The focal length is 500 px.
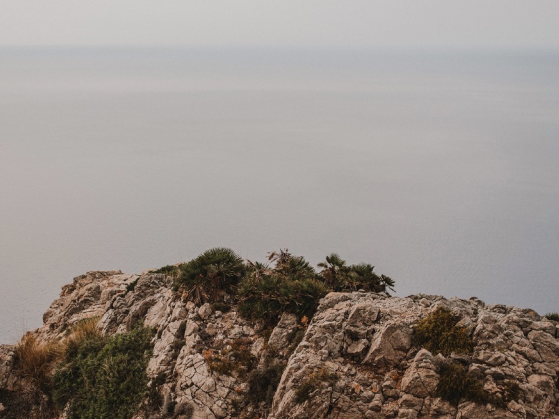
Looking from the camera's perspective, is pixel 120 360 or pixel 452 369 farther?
pixel 120 360

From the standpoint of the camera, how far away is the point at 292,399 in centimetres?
1345

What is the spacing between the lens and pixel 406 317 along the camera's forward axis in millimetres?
15135

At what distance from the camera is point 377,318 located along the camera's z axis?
49.7 ft

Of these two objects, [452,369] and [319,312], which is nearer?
[452,369]

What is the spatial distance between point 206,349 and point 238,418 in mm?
2521

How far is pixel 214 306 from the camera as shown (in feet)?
56.6

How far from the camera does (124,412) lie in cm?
1507

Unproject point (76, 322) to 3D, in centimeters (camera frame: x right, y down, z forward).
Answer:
(-909, 506, 2147)

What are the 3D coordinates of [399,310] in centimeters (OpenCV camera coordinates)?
(359, 311, 1558)

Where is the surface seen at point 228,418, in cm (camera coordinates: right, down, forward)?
(-150, 608, 1413)

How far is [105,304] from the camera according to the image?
21708 millimetres

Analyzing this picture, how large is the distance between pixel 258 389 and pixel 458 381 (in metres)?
5.45

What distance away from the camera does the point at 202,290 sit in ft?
57.3

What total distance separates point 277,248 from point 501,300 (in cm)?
2364

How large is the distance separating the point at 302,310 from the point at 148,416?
5.84 metres

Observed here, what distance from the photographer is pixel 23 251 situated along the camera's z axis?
2235 inches

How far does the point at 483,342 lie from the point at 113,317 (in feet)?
43.7

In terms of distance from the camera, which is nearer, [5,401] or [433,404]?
[433,404]

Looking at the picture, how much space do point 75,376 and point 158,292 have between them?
450cm

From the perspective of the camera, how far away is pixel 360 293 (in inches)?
668
